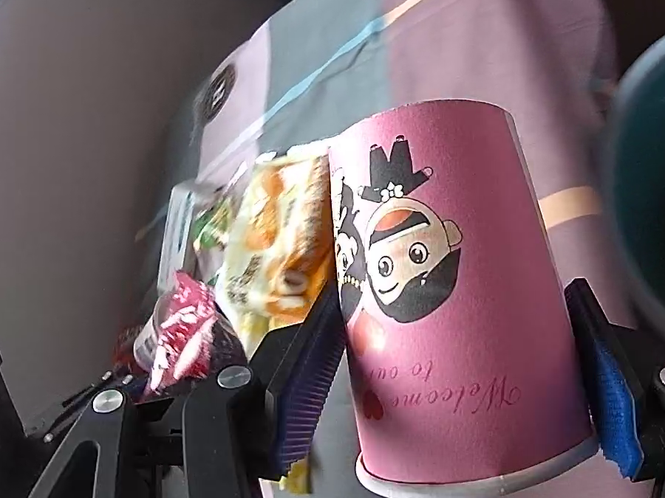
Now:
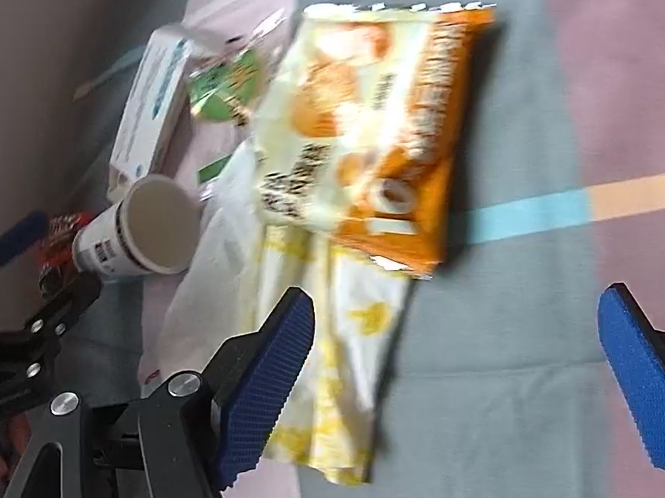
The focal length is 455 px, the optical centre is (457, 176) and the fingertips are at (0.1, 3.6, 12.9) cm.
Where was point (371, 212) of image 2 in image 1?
[279, 294]
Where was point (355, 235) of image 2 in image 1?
[275, 311]
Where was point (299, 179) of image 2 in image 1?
[245, 279]
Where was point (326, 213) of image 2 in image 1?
[258, 298]
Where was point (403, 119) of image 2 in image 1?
[297, 230]
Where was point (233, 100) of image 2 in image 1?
[217, 232]
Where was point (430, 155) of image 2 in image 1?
[313, 251]
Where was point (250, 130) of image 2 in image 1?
[225, 252]
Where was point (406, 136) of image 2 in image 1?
[299, 241]
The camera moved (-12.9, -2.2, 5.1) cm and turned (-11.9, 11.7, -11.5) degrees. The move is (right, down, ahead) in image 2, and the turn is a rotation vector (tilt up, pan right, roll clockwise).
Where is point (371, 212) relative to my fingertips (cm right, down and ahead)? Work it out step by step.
Match in image 1: (279, 294)
Lens distortion: too large to triangulate
Depth ~ 18.2 cm
Right of the camera = (x - centre x) * depth / focal length = (371 - 457) * 18.2 / 455 = -3.4 cm
Down from the camera = (y - centre y) * depth / focal length = (212 - 176) * 18.2 / 455 = 1.4 cm
Offset = (right, down, depth) - fingertips = (-3.4, 1.4, 18.2) - (0.1, 3.6, 12.9) = (-3.5, -2.2, 5.3) cm
Between the fingers? no
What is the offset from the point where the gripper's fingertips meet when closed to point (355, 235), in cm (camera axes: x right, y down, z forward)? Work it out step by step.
Match in image 1: (275, 311)
Lens distortion: too large to triangulate
Depth ~ 18.5 cm
Right of the camera ~ -4.3 cm
Down from the camera ~ 2.5 cm
Offset = (right, down, depth) - fingertips = (-4.3, 2.5, 18.5) - (0.1, 3.6, 12.9) = (-4.4, -1.1, 5.6) cm
Between the fingers? no
